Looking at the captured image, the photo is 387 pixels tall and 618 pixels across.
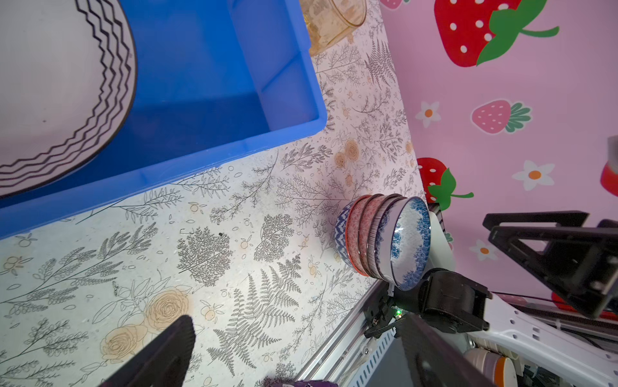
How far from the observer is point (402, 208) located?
0.268 meters

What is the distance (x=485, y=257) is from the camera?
598 mm

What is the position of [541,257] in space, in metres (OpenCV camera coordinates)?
(0.234, 0.049, 0.209)

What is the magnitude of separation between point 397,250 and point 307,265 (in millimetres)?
144

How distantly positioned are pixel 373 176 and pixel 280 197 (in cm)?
23.0

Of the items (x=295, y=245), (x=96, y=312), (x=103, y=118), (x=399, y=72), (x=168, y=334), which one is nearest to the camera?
(x=168, y=334)

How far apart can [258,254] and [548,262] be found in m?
0.304

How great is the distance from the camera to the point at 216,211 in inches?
10.11

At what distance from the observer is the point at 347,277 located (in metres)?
0.387

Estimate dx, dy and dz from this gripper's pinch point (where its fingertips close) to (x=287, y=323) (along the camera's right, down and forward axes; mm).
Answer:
(-16, 110, 214)

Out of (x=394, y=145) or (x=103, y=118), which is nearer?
(x=103, y=118)

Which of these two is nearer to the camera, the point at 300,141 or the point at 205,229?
the point at 205,229

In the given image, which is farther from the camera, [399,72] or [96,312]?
[399,72]

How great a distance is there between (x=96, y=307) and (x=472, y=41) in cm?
73.1

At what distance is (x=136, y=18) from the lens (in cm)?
21.5

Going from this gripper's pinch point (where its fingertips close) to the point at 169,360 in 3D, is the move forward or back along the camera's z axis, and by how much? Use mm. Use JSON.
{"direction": "back", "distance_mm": 19}

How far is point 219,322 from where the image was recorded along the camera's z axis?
25.3 centimetres

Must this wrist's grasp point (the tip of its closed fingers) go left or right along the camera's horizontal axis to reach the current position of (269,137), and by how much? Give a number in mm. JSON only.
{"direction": "left", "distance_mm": 27}

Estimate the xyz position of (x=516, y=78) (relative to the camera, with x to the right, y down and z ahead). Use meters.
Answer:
(0.434, -0.231, 0.432)

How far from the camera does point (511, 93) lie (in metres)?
0.444

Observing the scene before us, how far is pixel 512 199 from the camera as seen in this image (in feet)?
1.660

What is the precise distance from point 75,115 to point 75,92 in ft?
0.060

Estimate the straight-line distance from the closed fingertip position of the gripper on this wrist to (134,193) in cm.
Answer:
12.3

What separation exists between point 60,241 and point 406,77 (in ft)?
2.323

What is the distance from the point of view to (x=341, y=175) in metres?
0.391

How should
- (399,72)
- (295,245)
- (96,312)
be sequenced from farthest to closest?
(399,72) > (295,245) > (96,312)

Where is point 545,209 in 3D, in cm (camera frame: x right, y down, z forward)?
(53.7, 1.2, 47.2)
